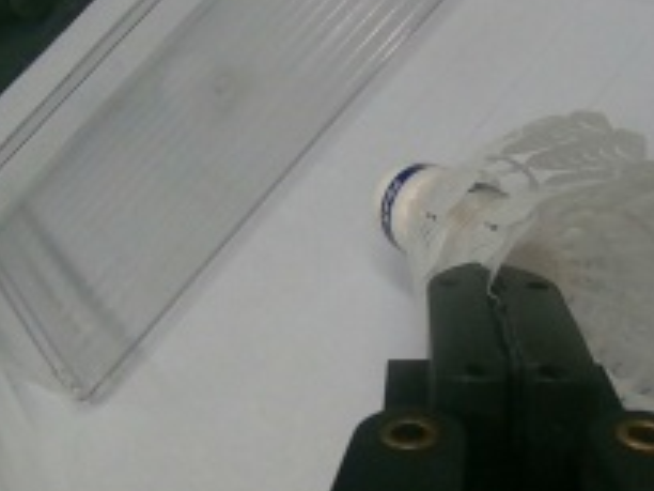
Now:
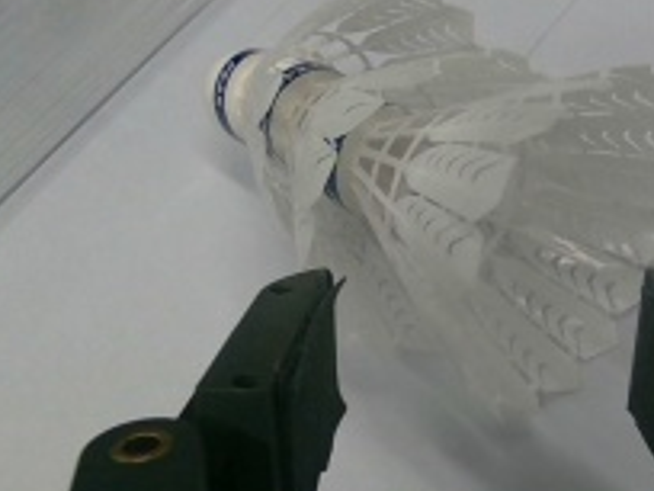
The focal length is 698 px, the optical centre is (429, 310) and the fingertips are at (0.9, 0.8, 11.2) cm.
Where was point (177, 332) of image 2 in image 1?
[338, 426]
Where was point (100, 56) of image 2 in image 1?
[264, 148]
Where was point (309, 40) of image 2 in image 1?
[475, 162]
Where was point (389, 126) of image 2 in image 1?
[543, 236]
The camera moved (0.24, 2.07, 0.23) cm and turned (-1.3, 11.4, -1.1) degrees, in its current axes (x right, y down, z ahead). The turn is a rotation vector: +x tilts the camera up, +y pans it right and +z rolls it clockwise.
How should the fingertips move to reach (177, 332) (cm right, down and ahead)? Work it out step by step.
Same point in image 1: (338, 426)
Lens distortion: small
Without the rotation = (338, 426) rotated by (1.3, -11.4, 1.1) degrees = (189, 412)
Disparity in y = 412 - 332 = 80 px
Pixels from centre = 412 - 310 = 102 px
Depth = (focal length * move down - pixels from centre * move ahead) / disparity = (698 * 2.07 - 102 * 0.23) / 80 = (1444.86 - 23.46) / 80 = 1421.4 / 80 = 17.8 cm
Right of the camera = (x - centre x) * depth / focal length = (177 - 429) * 17.8 / 698 = -6.4 cm
Down from the camera = (y - centre y) * depth / focal length = (332 - 310) * 17.8 / 698 = 0.6 cm
From the fingertips = (right, down, depth) - fingertips = (-6.4, 0.6, 17.8) - (0.9, 0.8, 11.2) = (-7.3, -0.2, 6.6) cm
Would closing now pinch that exact spot? no
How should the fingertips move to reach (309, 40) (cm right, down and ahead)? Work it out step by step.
Same point in image 1: (475, 162)
Lens distortion: small
Without the rotation = (475, 162) rotated by (1.3, -11.4, 1.1) degrees = (338, 144)
Disparity in y = 144 - 40 = 104 px
Pixels from centre = 144 - 310 = -166 px
Depth = (focal length * move down - pixels from centre * move ahead) / disparity = (698 * 2.07 - (-166) * 0.23) / 104 = (1444.86 - (-38.18)) / 104 = 1483.04 / 104 = 14.3 cm
Right of the camera = (x - centre x) * depth / focal length = (309 - 429) * 14.3 / 698 = -2.5 cm
Down from the camera = (y - centre y) * depth / focal length = (40 - 310) * 14.3 / 698 = -5.5 cm
From the fingertips = (right, down, depth) - fingertips = (-2.5, -5.5, 14.3) - (0.9, 0.8, 11.2) = (-3.4, -6.3, 3.1) cm
Would closing now pinch that exact spot? no
